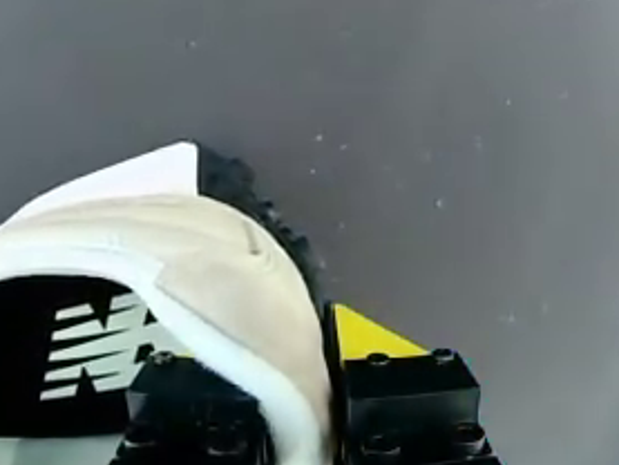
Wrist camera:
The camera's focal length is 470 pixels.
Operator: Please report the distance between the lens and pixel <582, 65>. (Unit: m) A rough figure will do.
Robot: approximately 0.20 m
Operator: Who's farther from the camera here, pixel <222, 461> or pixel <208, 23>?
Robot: pixel <208, 23>
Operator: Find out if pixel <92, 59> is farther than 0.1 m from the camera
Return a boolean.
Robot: true
